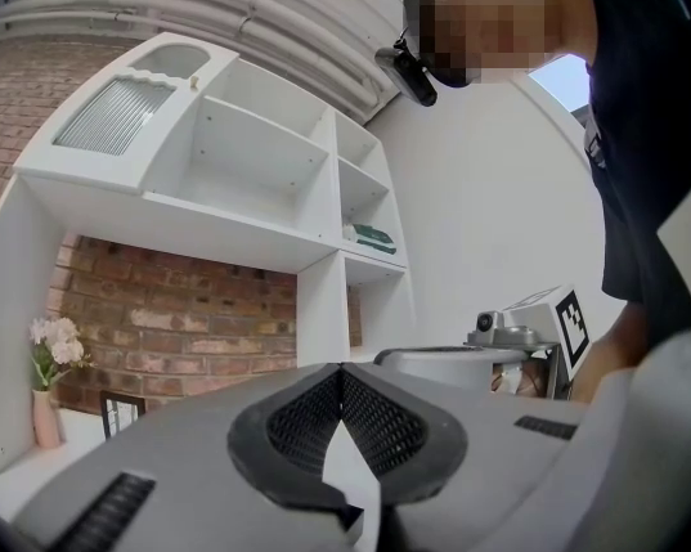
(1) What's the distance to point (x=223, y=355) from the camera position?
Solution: Approx. 0.520 meters.
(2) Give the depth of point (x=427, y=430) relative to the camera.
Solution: Approx. 0.050 meters.
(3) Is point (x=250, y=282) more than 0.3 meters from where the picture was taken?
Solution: Yes.
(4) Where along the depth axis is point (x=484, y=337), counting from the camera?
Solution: Approx. 0.184 meters.
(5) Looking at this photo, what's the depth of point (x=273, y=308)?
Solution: Approx. 0.664 meters.
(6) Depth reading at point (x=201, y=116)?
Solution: Approx. 0.358 meters.
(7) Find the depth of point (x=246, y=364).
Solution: Approx. 0.557 meters.
